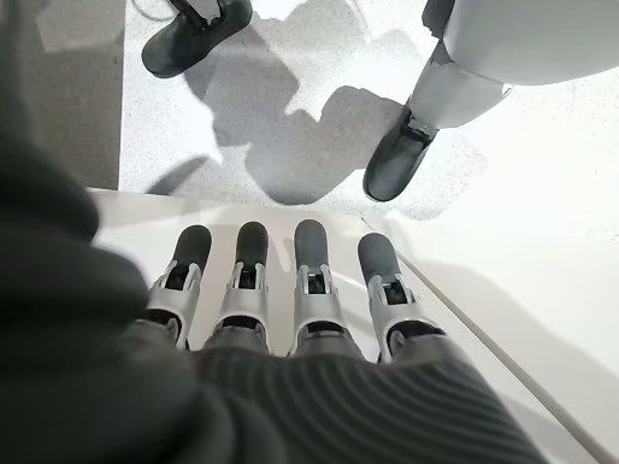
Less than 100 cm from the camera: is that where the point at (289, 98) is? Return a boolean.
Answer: true
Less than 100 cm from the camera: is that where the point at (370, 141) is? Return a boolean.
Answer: true
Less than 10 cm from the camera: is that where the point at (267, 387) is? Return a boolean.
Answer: true
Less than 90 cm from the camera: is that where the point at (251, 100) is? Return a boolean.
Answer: true
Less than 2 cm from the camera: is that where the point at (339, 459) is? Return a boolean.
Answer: false
